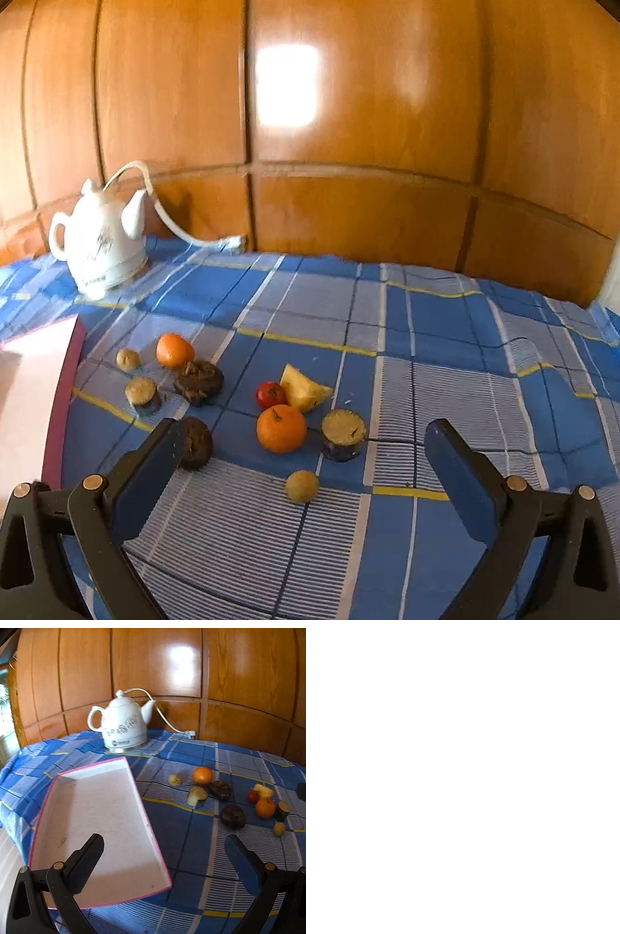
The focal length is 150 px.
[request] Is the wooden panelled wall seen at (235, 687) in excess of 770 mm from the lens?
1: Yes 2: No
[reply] 2
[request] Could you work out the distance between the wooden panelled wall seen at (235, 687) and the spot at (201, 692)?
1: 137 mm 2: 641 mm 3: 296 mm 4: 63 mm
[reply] 1
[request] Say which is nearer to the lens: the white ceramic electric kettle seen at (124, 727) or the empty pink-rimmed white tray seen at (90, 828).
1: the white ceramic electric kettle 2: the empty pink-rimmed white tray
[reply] 2
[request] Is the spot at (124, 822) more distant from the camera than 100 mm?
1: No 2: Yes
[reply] 2
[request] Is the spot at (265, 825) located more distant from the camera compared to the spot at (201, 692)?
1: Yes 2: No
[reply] 2
